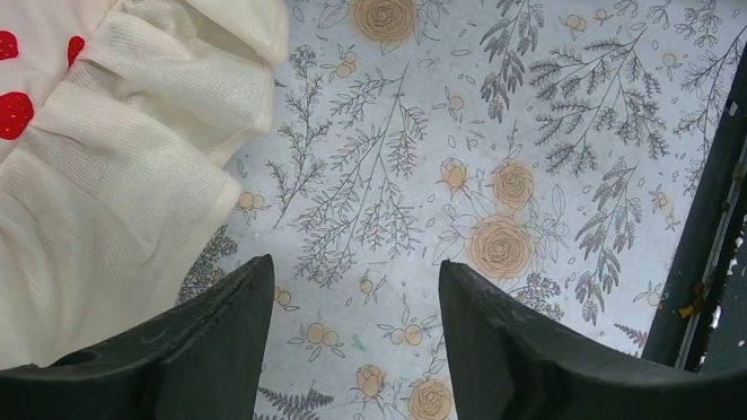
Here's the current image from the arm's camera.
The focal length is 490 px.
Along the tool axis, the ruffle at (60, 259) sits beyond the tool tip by 8 millimeters.
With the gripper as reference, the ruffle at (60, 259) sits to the left.
